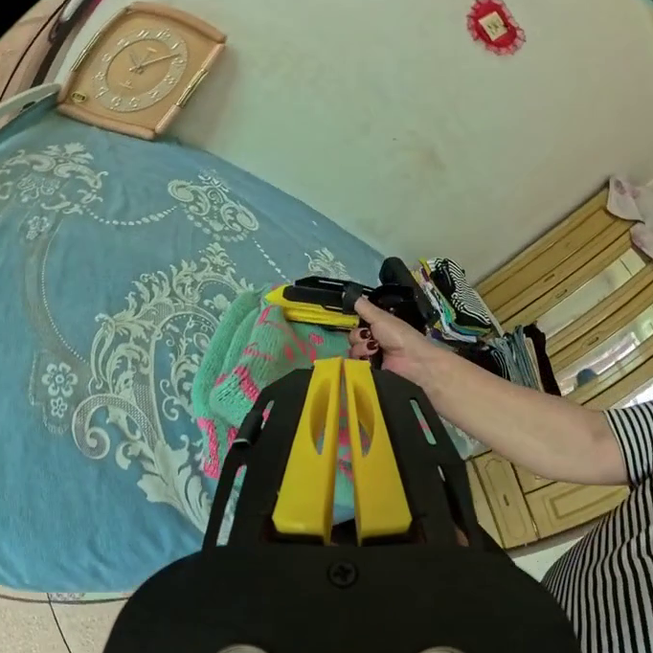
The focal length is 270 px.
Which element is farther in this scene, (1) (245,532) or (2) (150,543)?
(2) (150,543)

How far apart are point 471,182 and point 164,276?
154.5 cm

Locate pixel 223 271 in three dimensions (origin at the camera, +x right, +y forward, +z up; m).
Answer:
(-0.206, 0.522, 0.115)

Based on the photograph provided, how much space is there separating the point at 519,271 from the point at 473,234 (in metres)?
0.631

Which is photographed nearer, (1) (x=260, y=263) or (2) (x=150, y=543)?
(2) (x=150, y=543)

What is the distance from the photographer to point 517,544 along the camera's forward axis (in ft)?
4.365

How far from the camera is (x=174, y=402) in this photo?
0.974 feet

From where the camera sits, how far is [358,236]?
1444mm

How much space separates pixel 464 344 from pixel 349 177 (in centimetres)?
106.2

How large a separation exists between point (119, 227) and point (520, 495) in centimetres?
261.3

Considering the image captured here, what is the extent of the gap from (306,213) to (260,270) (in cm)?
53.3

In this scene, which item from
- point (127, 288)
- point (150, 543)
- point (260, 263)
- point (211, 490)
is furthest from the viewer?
point (260, 263)

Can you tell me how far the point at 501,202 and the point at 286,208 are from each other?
53.99 inches

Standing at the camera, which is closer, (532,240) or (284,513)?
(284,513)

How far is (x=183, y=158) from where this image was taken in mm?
676

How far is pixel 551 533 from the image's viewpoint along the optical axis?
3.849 feet

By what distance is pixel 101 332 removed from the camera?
27.9cm

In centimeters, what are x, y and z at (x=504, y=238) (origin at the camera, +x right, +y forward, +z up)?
(130.0, 170.9, 70.4)

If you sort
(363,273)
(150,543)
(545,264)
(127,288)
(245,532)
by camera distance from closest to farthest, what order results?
(245,532)
(150,543)
(127,288)
(363,273)
(545,264)

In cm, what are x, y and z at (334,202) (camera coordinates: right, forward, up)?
(3.3, 122.2, 59.0)

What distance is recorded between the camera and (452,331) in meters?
1.301

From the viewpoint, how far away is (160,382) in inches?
11.79

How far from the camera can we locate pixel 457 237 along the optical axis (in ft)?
5.306
